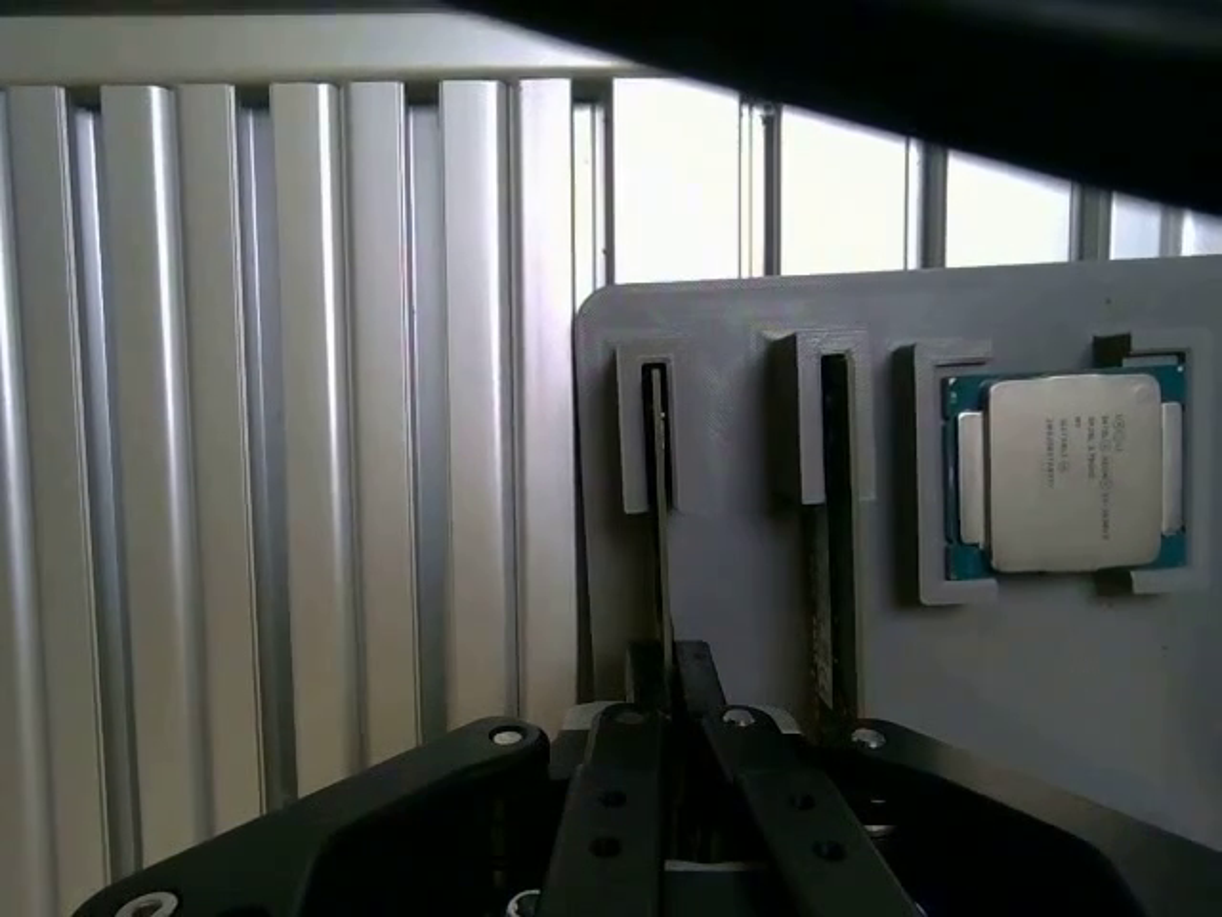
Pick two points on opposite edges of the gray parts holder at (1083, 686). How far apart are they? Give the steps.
True size ≈ 14.0 cm
Edge pixels: (585, 553), (1209, 553)
Apparent size = 1209 - 585 = 624 px
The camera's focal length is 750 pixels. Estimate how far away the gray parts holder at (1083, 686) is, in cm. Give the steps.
Distance from the camera = focal length * true size / apparent size = 750 * 14.0 / 624 = 16.8 cm
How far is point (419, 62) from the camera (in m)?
0.18
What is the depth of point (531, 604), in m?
0.18
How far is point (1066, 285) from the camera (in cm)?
17.4
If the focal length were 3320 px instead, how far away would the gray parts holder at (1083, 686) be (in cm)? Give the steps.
Distance from the camera = focal length * true size / apparent size = 3320 * 14.0 / 624 = 74.5 cm
